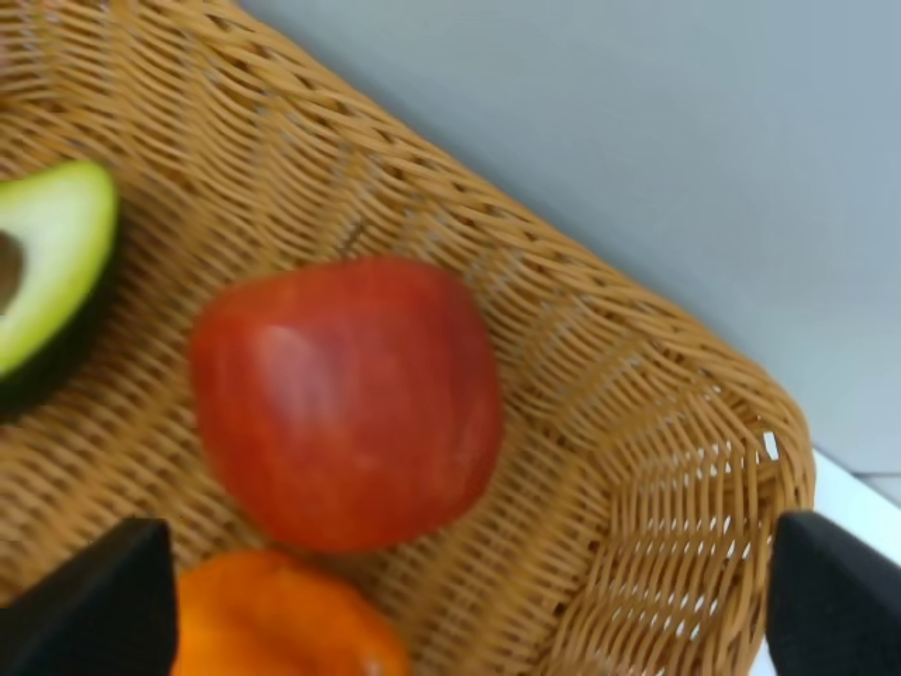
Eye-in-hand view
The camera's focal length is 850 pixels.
The side of the gripper that the apple is on is the left.
The depth at the apple is 0.19 meters.
